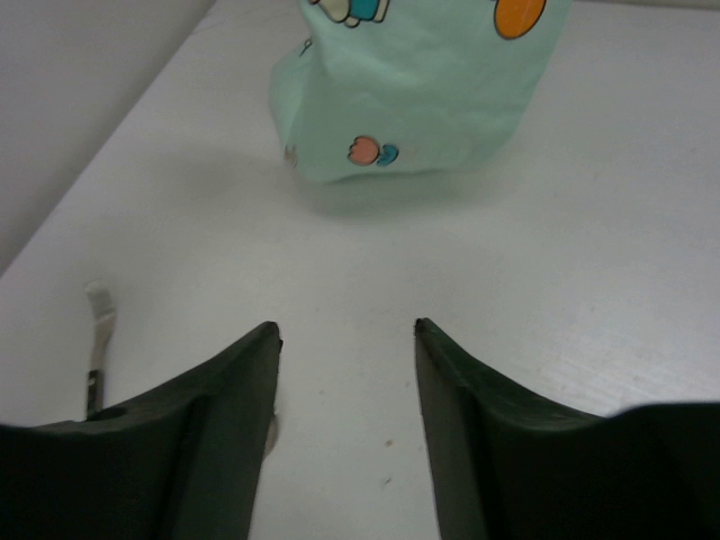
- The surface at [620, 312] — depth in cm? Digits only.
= 32.9
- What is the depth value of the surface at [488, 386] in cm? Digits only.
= 8.9
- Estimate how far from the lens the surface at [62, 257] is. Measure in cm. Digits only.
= 53.1
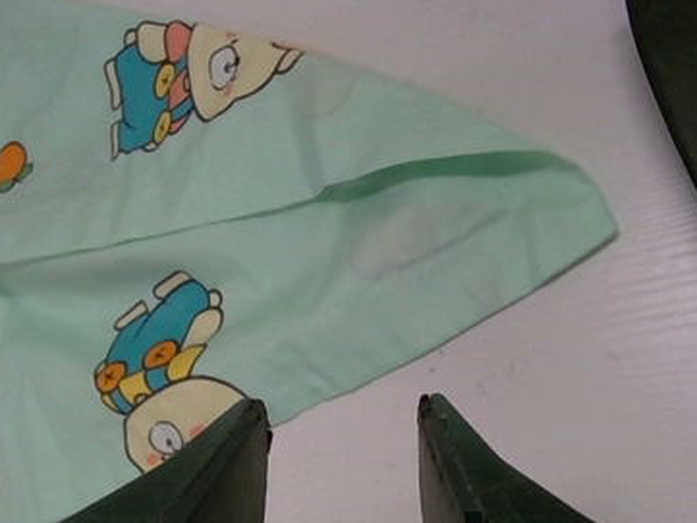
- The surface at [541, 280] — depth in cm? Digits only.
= 24.5
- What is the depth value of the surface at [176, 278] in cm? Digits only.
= 32.7
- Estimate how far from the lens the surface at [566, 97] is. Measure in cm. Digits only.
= 25.5
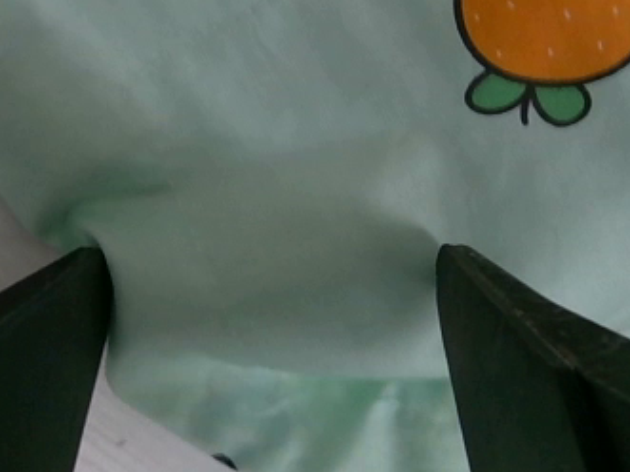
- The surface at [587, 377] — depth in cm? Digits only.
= 8.2
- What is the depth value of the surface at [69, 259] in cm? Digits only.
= 13.2
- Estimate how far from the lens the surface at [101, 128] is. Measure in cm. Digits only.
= 13.5
